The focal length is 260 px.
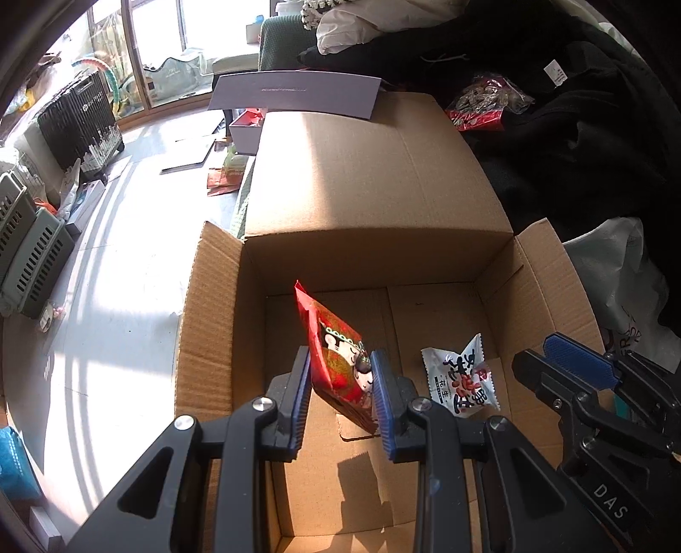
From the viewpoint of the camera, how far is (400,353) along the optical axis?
223mm

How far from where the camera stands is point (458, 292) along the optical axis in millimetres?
259

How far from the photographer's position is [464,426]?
67 millimetres

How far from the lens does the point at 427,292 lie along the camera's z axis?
255mm

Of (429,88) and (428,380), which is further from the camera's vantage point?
(429,88)

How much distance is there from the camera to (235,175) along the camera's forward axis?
870 millimetres

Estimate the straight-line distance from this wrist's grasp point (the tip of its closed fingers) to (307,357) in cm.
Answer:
3.0

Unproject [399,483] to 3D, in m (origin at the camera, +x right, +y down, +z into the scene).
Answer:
(0.049, 0.163, 0.169)

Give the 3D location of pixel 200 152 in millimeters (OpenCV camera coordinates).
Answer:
(-641, -624, 963)

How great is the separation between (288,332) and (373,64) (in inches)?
16.83

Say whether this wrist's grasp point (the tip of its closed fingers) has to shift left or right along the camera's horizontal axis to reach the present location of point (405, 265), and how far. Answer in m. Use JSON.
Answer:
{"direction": "right", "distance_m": 0.058}

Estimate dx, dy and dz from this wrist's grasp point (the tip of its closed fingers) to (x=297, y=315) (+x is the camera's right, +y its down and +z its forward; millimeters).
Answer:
(-38, -10, 104)

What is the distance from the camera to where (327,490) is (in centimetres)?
16.4

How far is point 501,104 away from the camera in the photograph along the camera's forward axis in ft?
0.664

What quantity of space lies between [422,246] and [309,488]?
0.719 ft

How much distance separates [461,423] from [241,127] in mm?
413

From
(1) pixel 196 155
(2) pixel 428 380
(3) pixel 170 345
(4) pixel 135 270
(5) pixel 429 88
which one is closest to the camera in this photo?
(2) pixel 428 380

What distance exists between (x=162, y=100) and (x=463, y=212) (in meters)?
2.260

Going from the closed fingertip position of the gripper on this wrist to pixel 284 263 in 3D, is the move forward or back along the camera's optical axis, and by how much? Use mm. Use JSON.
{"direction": "forward", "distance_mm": 73}

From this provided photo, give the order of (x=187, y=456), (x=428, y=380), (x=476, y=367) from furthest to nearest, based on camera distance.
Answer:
(x=428, y=380), (x=476, y=367), (x=187, y=456)

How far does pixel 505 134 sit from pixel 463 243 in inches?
5.72

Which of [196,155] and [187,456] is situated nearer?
[187,456]

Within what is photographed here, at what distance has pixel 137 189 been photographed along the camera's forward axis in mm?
863

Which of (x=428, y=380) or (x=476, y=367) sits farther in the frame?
(x=428, y=380)

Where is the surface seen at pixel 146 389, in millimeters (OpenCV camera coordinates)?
(-530, 280, 531)

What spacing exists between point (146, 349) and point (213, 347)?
0.682m

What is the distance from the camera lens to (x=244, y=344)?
0.528ft
